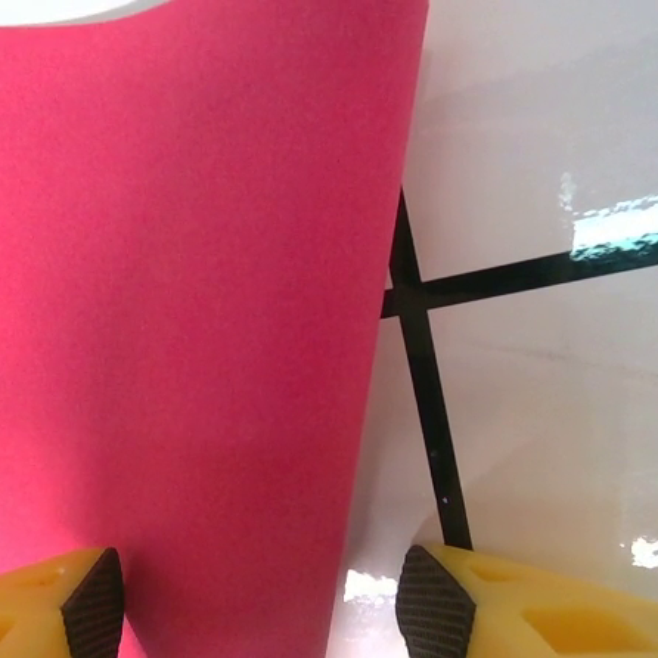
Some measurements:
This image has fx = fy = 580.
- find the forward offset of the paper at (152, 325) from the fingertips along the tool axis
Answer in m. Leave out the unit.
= 0.016
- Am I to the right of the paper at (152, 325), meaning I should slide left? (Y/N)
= Y.
